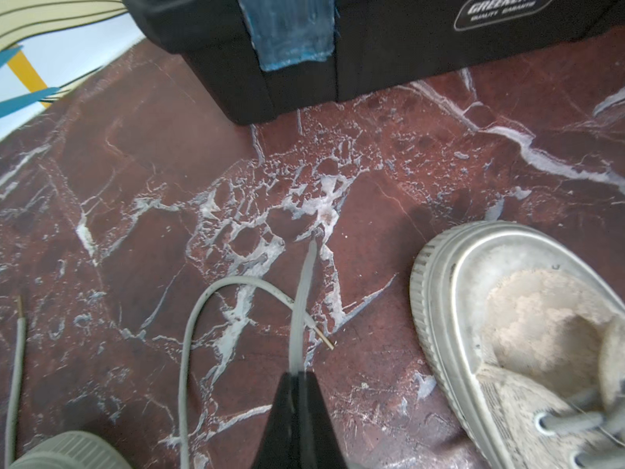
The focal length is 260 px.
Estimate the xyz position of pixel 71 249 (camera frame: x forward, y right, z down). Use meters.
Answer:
(0.227, -0.221, 0.012)

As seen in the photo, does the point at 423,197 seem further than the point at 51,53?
No

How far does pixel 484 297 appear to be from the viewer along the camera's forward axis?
5.45 inches

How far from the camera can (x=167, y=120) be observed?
0.809ft

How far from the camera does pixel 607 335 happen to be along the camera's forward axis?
0.132m

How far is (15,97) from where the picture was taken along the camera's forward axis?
0.271 metres

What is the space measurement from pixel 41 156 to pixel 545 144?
0.456m

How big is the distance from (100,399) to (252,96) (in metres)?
0.249

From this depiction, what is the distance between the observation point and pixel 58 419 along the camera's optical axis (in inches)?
7.65

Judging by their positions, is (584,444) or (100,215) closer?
(584,444)

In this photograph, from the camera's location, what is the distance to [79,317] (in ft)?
0.693

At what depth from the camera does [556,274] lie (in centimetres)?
13.8

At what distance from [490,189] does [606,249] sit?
7.6 cm

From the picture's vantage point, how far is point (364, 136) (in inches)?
8.67

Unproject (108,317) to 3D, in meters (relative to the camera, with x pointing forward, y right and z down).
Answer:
(0.208, -0.171, 0.064)

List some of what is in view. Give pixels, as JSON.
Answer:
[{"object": "lace", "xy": [304, 291]}]

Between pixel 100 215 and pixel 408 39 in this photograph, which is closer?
pixel 408 39

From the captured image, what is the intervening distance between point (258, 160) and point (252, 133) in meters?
0.026
